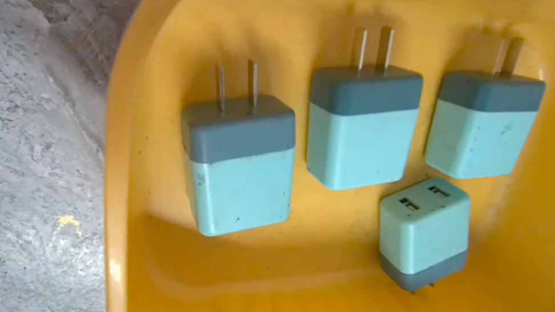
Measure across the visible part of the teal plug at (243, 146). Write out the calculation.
True size ≈ 4.2 cm
Edges: (184, 154), (294, 141)
Size in pixels = √((294 − 184)² + (154 − 141)²) = 111 px
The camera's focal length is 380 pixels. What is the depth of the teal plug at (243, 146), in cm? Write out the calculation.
Depth = focal length × true size / size in pixels = 380 × 4.2 / 111 = 14.4 cm
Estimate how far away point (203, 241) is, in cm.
18.5
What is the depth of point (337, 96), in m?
0.152
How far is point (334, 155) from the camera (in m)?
0.161
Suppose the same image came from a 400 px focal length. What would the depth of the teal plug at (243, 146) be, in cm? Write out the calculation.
Depth = focal length × true size / size in pixels = 400 × 4.2 / 111 = 15.1 cm
